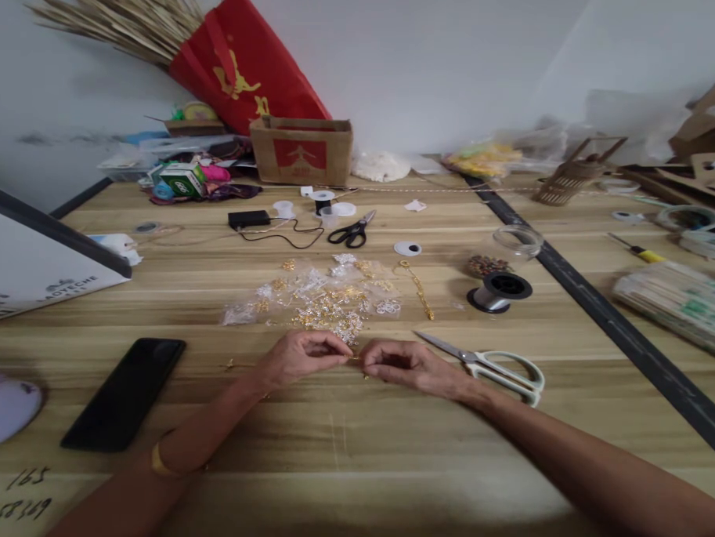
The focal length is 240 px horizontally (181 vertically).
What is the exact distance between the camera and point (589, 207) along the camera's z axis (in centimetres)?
69.6

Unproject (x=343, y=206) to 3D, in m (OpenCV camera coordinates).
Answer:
(-0.040, -0.212, 0.638)

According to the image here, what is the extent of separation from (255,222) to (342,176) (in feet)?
1.06

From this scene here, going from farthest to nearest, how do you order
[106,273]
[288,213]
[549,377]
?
[288,213] → [106,273] → [549,377]

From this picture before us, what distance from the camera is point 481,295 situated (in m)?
0.43

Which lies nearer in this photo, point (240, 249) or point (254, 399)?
point (254, 399)

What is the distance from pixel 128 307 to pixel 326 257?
1.236 feet

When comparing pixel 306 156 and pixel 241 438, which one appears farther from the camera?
pixel 306 156

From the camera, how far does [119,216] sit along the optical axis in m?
0.60

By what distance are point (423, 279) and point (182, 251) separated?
1.694 ft

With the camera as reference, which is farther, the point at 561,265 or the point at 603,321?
the point at 561,265

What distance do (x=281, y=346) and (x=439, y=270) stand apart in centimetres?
34.9

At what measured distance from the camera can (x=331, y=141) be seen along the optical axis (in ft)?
2.02

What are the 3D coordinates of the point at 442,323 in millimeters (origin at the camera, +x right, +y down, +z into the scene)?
(133, 117, 398)

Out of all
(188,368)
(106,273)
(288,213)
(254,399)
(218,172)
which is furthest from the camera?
(218,172)

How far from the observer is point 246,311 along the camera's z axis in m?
0.39

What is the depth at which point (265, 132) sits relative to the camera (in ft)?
1.92

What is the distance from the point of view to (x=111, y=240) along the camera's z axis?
480mm

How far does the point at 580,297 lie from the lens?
0.46 meters

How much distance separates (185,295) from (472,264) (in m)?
0.53

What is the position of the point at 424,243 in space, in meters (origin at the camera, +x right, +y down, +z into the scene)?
(0.146, -0.073, 0.556)

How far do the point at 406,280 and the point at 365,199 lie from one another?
1.190 ft

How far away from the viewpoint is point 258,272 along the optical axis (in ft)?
1.51
